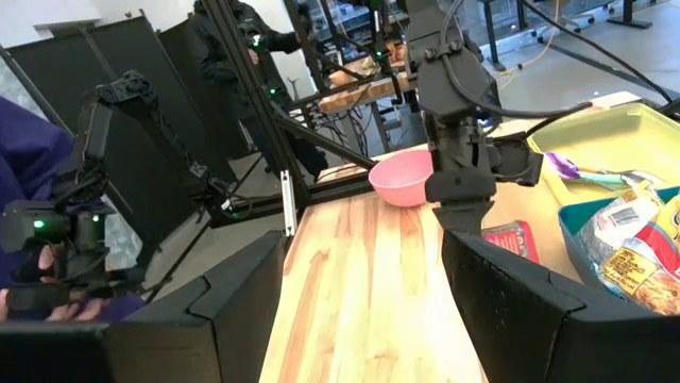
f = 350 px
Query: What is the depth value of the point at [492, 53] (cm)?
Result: 402.5
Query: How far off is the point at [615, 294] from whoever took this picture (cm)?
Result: 32.1
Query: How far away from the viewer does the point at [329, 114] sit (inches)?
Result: 73.1
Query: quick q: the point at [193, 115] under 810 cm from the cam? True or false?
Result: True
